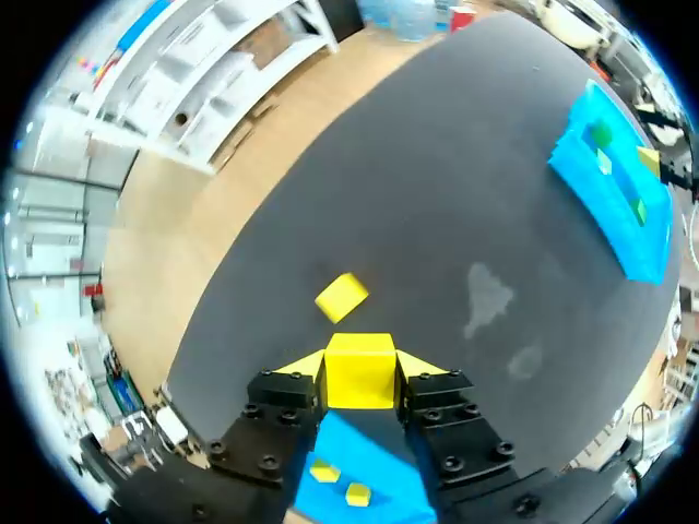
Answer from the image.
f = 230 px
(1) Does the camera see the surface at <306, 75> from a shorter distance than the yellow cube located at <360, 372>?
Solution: no
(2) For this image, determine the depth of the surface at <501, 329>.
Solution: 203 mm
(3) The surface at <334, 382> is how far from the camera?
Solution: 109 mm
